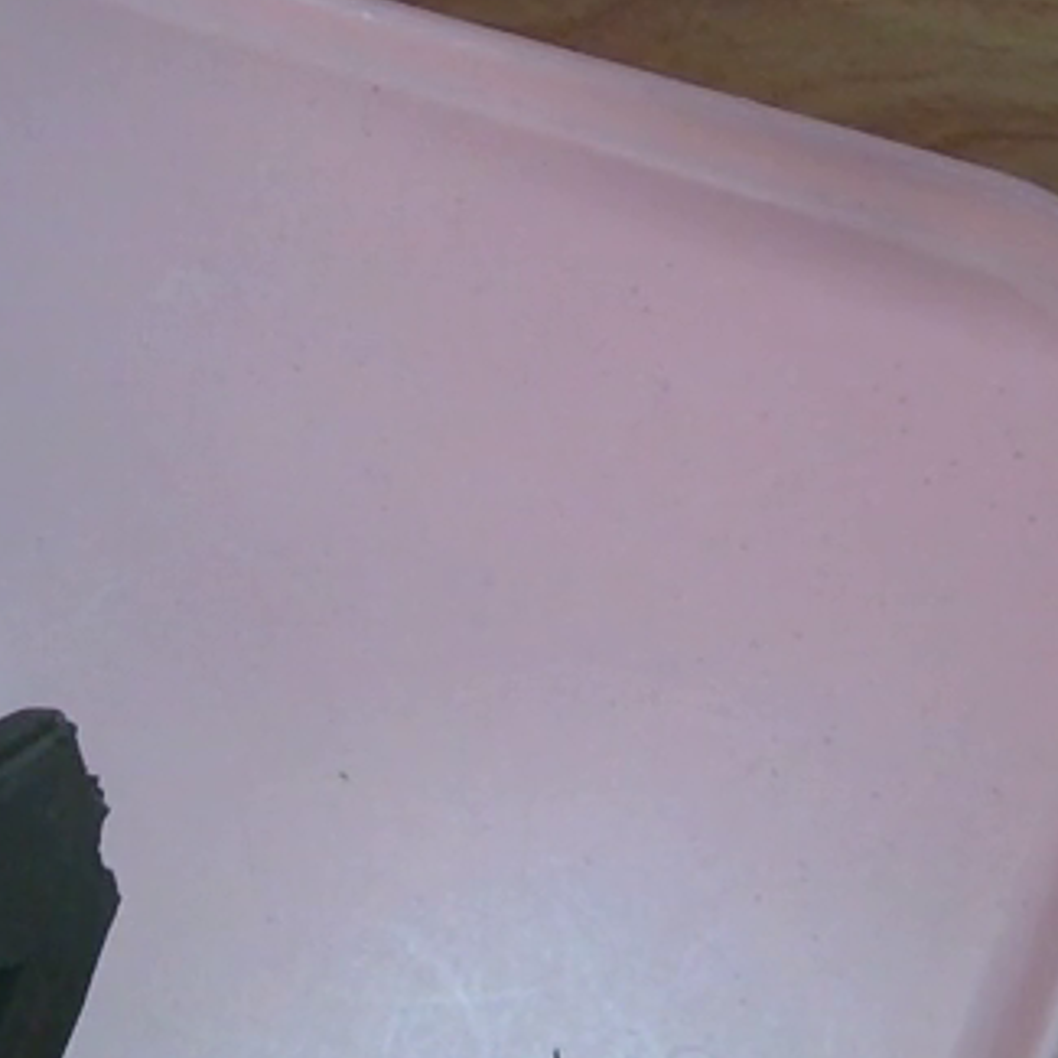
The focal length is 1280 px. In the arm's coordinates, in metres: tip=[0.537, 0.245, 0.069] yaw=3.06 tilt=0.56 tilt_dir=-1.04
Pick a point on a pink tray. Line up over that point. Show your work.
Pink tray: pixel (476, 555)
Spot straight below the gripper: (874, 659)
Offset right in the picture ≈ -0.051 m
Offset up in the picture ≈ 0.009 m
Picture right, in the arm's axes = (cos(yaw), sin(yaw)) = (cos(3.06), sin(3.06)) = (-0.997, 0.082)
Picture up, in the arm's axes = (-sin(yaw), cos(yaw)) = (-0.082, -0.997)
Move = offset right × picture right + offset up × picture up = -0.051 × (-0.997, 0.082) + 0.009 × (-0.082, -0.997) = (0.050, -0.013) m
Target = tip + move = (0.537, 0.245) + (0.050, -0.013) = (0.587, 0.232) m
Distance to move = √(0.050² + (-0.013)²) = 0.052 m
Lined up to begin with (within 0.02 m)? 0.052 ≥ 0.02, so no
